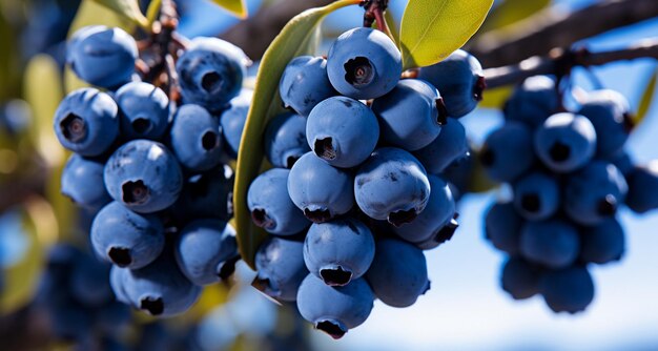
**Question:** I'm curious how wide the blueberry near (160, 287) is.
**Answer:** I'd put it at 1.6 centimetres.

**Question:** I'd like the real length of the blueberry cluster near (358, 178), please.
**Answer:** About 5.0 centimetres, I think.

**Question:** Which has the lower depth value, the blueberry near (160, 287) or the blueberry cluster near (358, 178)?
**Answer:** Closer: the blueberry cluster

